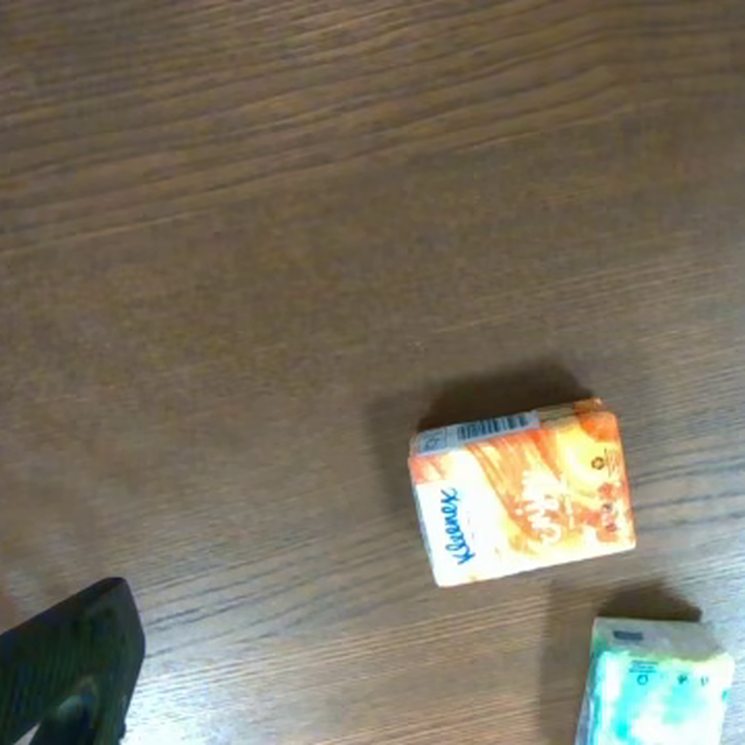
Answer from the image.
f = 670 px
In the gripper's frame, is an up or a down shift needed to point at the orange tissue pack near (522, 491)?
Shift down.
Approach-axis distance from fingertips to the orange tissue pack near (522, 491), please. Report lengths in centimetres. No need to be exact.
Still 13 cm.
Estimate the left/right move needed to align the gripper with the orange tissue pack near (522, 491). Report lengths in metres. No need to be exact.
It comes to 0.02 m right.
